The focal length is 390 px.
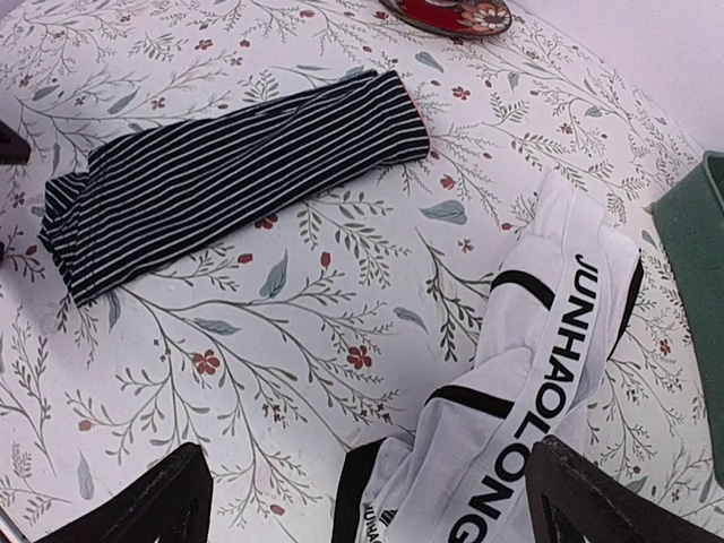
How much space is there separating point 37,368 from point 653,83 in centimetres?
67.4

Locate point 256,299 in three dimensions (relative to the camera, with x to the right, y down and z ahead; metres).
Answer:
(-0.063, 0.018, 0.219)

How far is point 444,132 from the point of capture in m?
0.282

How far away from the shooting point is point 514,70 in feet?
1.076

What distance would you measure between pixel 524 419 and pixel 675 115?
18.32 inches

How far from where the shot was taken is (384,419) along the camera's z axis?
0.205 metres

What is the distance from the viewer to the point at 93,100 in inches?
10.07

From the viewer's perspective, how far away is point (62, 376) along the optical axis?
7.22 inches

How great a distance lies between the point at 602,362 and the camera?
188 millimetres

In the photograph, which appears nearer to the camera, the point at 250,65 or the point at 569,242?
the point at 569,242

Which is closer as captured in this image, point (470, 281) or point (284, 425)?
point (284, 425)

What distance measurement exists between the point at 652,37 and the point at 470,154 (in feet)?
1.069

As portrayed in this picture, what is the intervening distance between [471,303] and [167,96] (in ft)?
0.918

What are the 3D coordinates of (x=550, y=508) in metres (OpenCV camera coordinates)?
(0.050, 0.064, 0.081)

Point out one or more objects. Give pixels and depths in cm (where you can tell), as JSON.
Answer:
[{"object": "white briefs", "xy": [533, 375], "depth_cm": 19.0}, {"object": "green tray", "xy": [700, 294]}, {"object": "red saucer", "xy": [446, 13]}]

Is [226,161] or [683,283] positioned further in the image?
[683,283]

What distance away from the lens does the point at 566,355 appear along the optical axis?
0.653 feet

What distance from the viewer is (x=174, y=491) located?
7.6 centimetres
